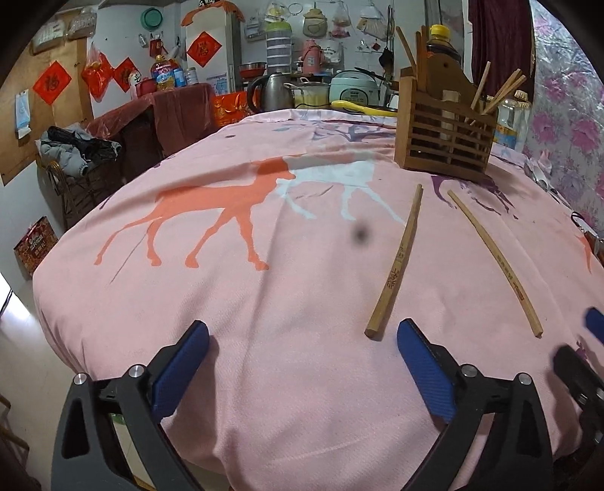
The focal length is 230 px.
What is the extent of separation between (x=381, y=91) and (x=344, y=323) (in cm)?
106.6

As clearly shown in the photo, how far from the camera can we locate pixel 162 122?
1.186 m

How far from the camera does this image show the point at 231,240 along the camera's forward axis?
0.172m

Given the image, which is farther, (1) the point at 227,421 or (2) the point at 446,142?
(2) the point at 446,142

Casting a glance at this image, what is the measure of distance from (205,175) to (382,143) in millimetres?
312

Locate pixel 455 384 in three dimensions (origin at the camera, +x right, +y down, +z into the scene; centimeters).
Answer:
(5.2, 4.3, 5.7)

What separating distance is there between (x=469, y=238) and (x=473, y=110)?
0.657 ft

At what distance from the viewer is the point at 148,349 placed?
3.95 inches

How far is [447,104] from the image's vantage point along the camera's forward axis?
0.210m

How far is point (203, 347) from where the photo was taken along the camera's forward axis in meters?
0.100

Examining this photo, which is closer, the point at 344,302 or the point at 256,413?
the point at 256,413

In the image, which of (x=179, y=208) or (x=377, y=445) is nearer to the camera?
(x=377, y=445)

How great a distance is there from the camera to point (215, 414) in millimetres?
79

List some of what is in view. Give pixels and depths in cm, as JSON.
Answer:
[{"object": "slatted box", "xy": [446, 125], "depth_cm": 23.3}, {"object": "cloth", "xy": [302, 302], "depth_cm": 12.9}, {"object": "chopsticks", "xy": [396, 264], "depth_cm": 14.9}]

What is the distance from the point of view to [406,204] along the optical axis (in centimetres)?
21.3

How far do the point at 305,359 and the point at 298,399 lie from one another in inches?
0.81

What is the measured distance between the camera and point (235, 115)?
5.583ft

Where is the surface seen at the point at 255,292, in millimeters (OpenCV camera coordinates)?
(-28, 21, 134)
